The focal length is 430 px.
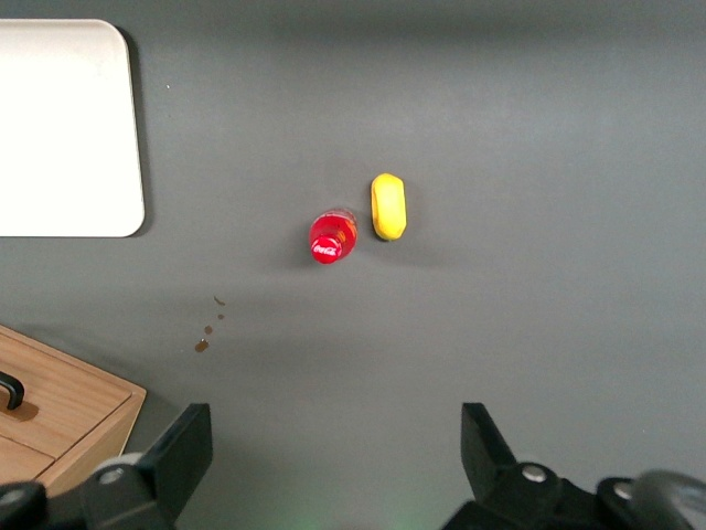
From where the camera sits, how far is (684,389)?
61.7 cm

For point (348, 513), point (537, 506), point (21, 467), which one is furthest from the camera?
point (348, 513)

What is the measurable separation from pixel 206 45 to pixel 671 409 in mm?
821

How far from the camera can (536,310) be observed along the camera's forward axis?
59.4cm

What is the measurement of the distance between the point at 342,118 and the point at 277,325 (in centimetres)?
29.5

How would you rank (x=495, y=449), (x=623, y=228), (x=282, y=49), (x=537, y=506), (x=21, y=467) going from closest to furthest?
(x=537, y=506) → (x=495, y=449) → (x=21, y=467) → (x=282, y=49) → (x=623, y=228)

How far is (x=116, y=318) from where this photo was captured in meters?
0.60

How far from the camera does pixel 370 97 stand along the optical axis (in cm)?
53.8

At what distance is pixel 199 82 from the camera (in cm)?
53.7

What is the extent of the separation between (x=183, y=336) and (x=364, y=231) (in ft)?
0.99

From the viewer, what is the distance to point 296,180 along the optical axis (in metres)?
0.56

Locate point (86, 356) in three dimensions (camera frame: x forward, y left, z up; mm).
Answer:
(618, 398, -133)

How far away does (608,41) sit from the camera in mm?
522

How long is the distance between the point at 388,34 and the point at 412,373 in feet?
1.49

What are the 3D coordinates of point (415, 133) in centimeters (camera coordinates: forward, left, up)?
(54.7, -7.3, 17.0)

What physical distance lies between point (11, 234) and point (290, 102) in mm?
426

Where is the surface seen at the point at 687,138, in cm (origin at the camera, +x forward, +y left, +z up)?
(54.4, -42.6, 16.4)

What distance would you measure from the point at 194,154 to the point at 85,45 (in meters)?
0.18

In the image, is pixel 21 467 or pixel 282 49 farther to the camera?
pixel 282 49

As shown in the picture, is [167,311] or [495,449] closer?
[495,449]

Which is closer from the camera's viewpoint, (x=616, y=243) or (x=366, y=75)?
(x=366, y=75)

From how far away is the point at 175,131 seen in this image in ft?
1.80

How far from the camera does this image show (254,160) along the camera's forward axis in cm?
55.6
